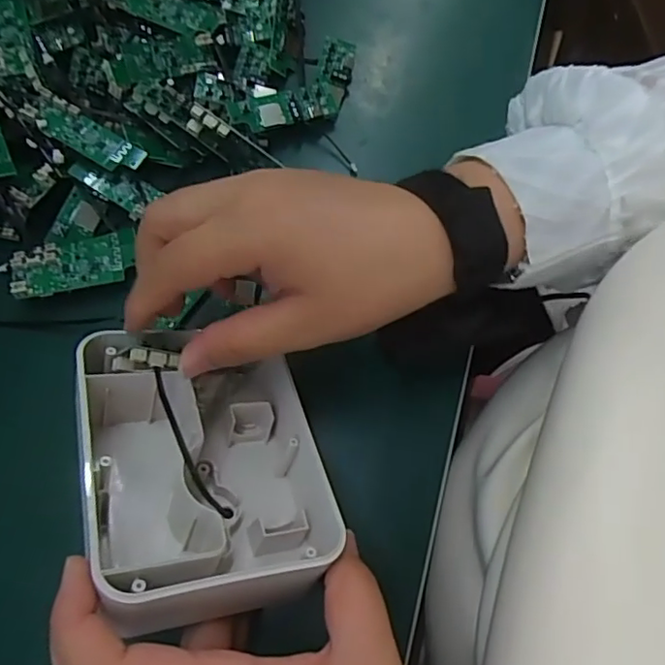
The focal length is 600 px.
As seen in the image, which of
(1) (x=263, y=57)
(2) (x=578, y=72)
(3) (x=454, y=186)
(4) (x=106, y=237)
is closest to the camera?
(3) (x=454, y=186)

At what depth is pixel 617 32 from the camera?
2.266ft

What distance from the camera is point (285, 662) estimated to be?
20.9 cm

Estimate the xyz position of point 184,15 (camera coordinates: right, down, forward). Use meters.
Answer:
(-0.096, -0.206, 0.388)

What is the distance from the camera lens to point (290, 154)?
406 mm

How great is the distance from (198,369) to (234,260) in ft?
0.190

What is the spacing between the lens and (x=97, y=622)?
19.5 centimetres

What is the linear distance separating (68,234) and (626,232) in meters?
0.309

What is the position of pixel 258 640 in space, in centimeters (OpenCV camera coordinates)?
(-3.5, 14.6, 28.2)

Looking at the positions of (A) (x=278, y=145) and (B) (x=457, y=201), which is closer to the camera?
(B) (x=457, y=201)

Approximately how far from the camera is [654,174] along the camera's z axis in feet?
0.878

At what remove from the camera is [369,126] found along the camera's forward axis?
1.367ft

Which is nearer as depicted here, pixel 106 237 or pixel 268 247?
pixel 268 247

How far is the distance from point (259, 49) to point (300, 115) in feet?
0.208

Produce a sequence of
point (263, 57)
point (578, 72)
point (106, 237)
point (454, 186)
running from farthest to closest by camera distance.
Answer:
1. point (263, 57)
2. point (106, 237)
3. point (578, 72)
4. point (454, 186)

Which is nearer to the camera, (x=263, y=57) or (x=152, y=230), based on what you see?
(x=152, y=230)

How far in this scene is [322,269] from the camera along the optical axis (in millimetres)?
238

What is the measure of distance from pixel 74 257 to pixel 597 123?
286mm

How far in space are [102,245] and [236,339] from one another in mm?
149

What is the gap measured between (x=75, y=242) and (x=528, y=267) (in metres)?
0.258

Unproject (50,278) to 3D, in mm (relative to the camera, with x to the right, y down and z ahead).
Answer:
(-160, -31, 338)

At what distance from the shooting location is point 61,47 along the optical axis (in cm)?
39.0

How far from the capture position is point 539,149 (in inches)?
10.62
